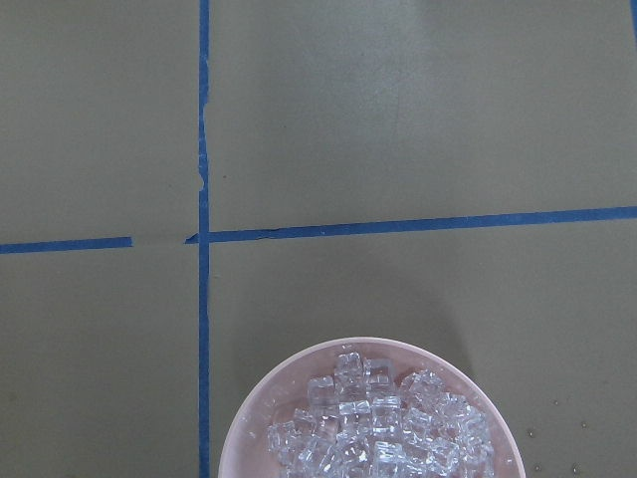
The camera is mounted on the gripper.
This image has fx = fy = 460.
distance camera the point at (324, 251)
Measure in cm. It's roughly 42.2 cm from the lens.
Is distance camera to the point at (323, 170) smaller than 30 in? yes
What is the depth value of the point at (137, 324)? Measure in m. 0.436 m or so.
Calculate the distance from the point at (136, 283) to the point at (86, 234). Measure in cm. 7.3 cm or so.
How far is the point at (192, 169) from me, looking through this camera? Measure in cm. 44.7 cm, roughly.
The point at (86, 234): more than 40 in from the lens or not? no
